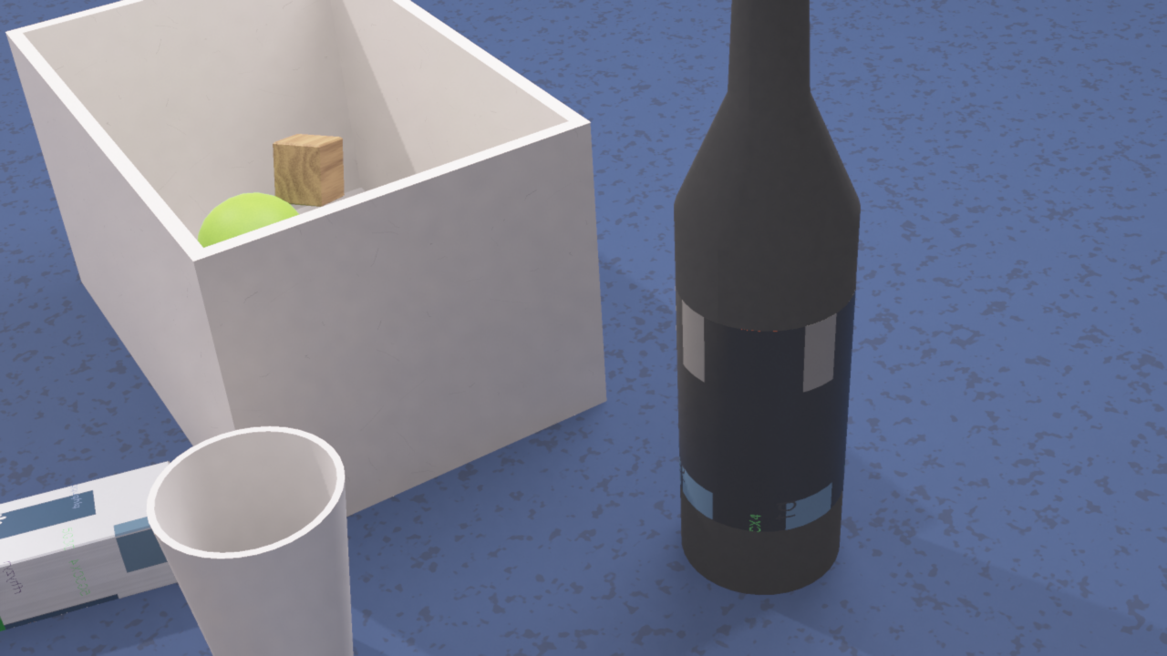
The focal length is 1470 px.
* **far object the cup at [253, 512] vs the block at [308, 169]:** block
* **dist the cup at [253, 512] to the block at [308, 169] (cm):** 24.3
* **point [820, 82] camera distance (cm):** 110.2
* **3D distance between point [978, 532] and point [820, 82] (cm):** 48.6
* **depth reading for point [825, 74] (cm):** 111.2
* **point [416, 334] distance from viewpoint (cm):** 70.8
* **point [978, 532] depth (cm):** 70.5
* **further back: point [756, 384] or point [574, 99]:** point [574, 99]
